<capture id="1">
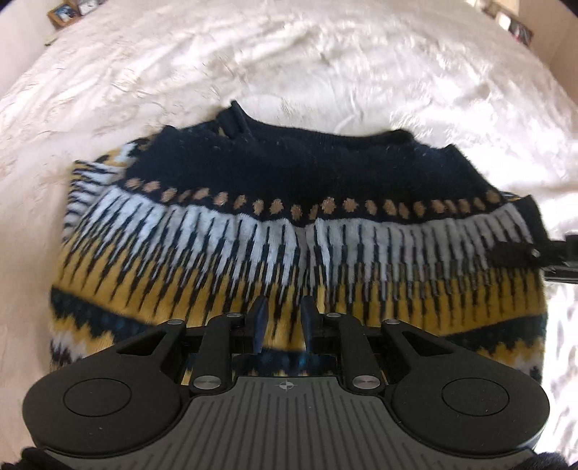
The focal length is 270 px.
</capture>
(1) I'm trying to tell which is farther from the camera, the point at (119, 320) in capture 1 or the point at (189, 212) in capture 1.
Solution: point at (189, 212) in capture 1
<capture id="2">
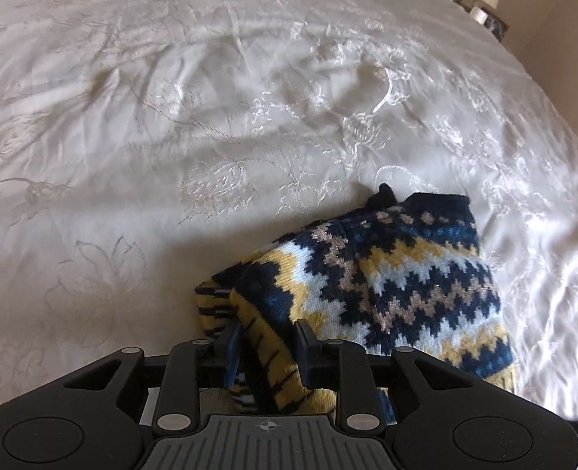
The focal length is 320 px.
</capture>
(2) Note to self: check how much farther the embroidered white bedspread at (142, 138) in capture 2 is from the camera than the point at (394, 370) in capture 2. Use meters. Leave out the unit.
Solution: 0.122
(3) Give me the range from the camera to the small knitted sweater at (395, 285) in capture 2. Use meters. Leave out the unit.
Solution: 0.171
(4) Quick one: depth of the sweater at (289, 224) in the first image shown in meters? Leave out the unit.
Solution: 0.186
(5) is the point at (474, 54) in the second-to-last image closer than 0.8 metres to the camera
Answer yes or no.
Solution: Yes.
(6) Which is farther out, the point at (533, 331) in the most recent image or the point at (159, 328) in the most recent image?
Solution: point at (533, 331) in the most recent image
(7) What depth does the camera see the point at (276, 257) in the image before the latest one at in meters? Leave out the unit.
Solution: 0.177
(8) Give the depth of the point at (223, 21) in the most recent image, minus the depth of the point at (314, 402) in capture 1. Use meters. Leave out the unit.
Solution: 0.278
